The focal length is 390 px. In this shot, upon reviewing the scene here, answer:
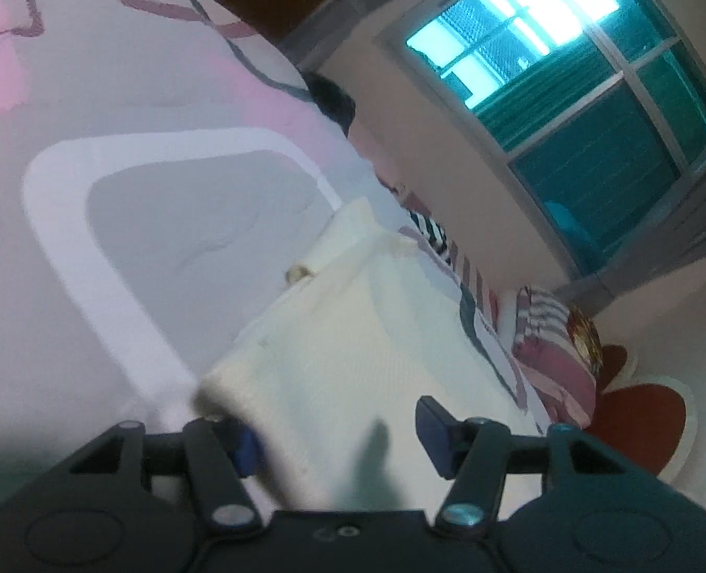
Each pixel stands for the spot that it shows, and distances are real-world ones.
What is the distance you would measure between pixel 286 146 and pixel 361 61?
5.674 ft

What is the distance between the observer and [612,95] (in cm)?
149.7

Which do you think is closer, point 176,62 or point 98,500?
point 98,500

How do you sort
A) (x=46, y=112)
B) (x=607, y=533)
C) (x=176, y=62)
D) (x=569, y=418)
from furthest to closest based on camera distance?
1. (x=569, y=418)
2. (x=176, y=62)
3. (x=46, y=112)
4. (x=607, y=533)

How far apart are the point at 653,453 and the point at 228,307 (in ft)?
5.46

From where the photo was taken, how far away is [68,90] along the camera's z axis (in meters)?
0.14

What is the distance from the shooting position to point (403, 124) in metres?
1.79

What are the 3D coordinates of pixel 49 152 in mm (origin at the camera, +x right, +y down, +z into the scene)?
(-124, -58, 117)

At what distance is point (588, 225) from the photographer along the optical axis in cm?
178.1

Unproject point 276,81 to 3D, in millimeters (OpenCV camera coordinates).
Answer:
(-87, -235, 396)

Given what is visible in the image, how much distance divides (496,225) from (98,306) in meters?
1.95

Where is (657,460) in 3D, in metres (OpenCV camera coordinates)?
(1.177, 0.642, 1.039)

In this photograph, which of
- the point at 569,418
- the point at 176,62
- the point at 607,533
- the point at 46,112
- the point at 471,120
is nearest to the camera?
the point at 607,533

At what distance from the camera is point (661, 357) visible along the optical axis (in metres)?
1.51

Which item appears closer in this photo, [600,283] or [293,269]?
[293,269]

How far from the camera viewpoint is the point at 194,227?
16.9cm

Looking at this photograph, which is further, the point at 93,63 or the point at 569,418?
the point at 569,418

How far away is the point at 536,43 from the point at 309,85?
4.970 feet

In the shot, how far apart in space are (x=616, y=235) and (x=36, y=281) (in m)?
2.27

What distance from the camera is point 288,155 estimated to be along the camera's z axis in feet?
0.99

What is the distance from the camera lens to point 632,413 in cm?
132.2

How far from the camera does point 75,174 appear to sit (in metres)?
0.12
